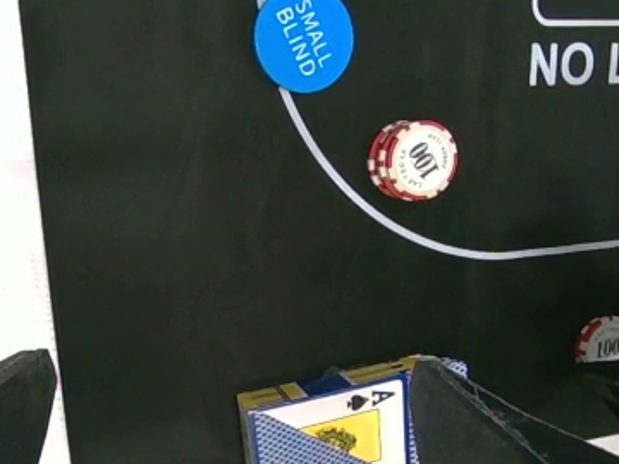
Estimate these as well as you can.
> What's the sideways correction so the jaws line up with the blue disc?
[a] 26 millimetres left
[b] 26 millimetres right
[b]
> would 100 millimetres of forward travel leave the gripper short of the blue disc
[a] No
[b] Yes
[b]
